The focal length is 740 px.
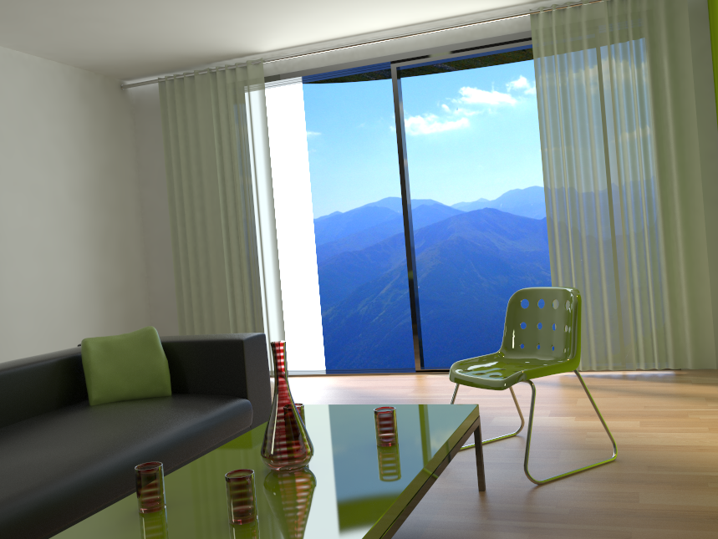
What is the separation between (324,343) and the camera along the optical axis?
11.8 metres

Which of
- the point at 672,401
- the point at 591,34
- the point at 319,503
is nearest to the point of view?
the point at 319,503

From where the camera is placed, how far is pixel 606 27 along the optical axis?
5.00 m

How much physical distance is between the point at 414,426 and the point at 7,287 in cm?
359

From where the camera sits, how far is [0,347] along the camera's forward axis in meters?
5.05

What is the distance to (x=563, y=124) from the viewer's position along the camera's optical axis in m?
5.13

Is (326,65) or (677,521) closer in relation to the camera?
(677,521)

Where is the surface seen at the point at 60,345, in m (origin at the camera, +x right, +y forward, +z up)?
(-2.23, 5.57, -0.57)

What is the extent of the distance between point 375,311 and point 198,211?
241 inches

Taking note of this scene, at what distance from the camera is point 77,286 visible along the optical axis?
18.9 feet

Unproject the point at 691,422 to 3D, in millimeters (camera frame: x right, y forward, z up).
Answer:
(1681, 3761, -772)

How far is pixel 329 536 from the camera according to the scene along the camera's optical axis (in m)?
1.77

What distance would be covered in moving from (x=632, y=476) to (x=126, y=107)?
17.0 ft

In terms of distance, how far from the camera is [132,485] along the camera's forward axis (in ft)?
8.94

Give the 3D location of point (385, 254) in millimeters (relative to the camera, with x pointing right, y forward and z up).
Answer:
(432, 11967, 244)

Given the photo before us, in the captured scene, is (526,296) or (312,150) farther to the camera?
(312,150)

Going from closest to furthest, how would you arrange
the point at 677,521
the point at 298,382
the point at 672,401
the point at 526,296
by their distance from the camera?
the point at 677,521 < the point at 526,296 < the point at 672,401 < the point at 298,382

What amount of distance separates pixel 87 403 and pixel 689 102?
13.5ft

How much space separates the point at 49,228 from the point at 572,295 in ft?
13.0

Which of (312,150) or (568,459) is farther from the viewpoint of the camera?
(312,150)

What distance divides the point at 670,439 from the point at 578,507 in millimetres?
1008

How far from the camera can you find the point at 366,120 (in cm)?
1190

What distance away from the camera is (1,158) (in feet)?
16.9
